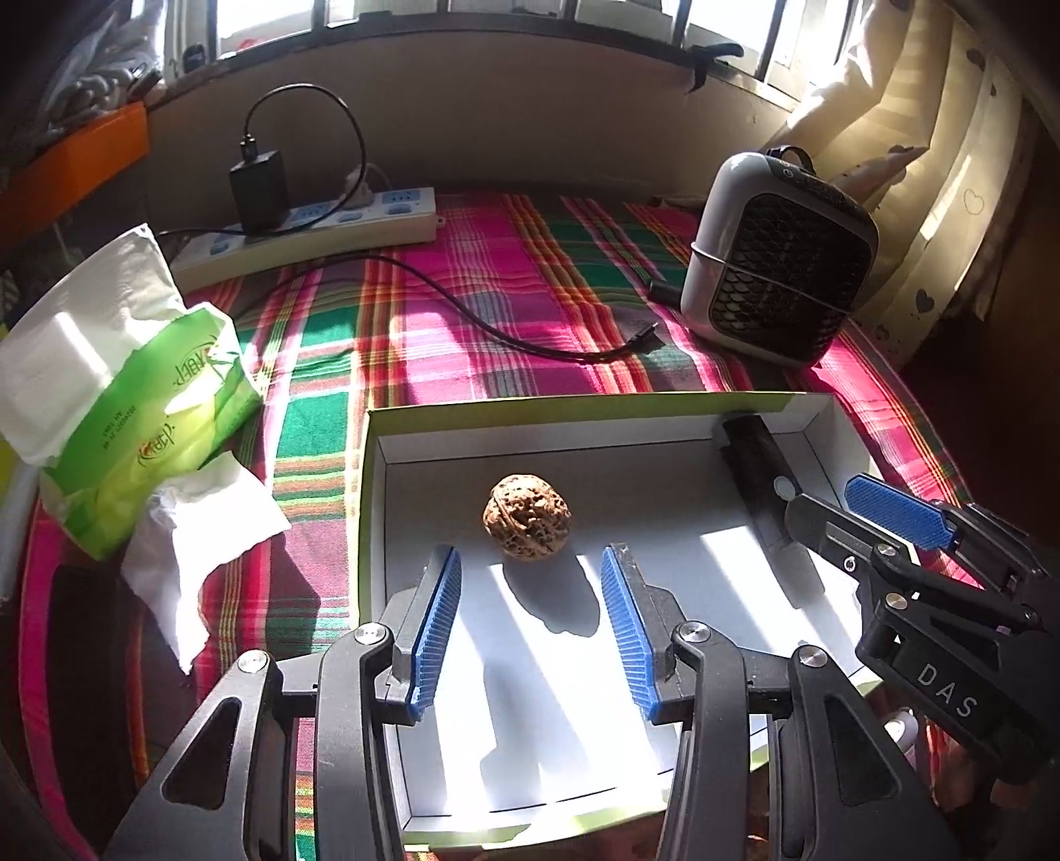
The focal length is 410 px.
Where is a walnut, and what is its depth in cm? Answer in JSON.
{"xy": [524, 515], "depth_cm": 13.5}
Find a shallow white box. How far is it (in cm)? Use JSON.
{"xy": [535, 746], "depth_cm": 11.1}
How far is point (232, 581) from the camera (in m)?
0.13
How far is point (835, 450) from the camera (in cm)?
18.5
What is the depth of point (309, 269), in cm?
26.0
